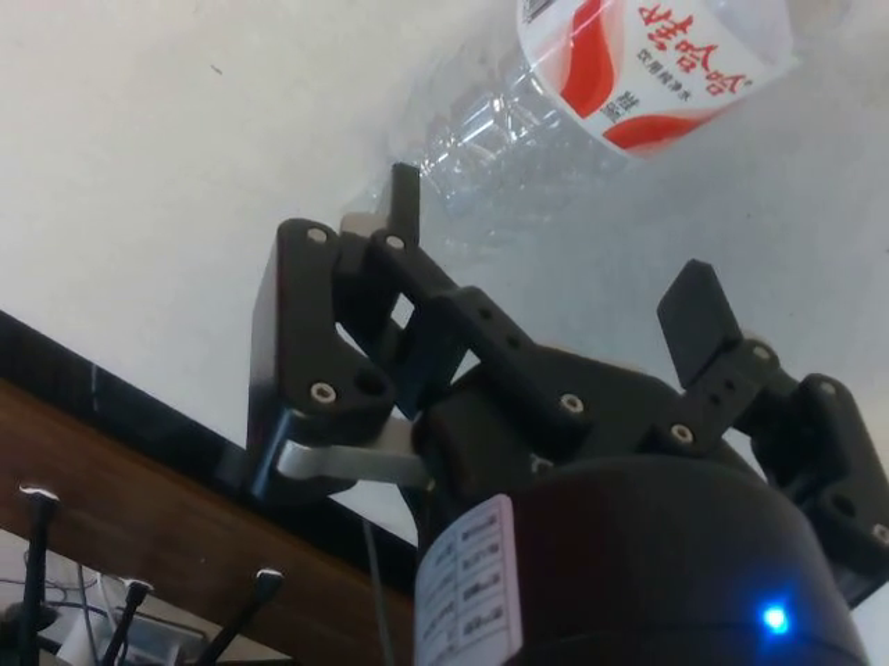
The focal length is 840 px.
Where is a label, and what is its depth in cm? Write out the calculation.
Position in the image: (643, 70)
Opposite edges: (538, 78), (774, 78)
Size in the image = 774 - 538 = 236 px
True size ≈ 6.3 cm
Distance from the camera = focal length × true size / size in the image = 840 × 6.3 / 236 = 22.4 cm
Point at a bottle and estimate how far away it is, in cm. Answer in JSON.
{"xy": [529, 117], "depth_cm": 25.2}
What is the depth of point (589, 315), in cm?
41.6
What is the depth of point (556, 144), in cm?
25.8
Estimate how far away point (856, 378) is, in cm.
41.2
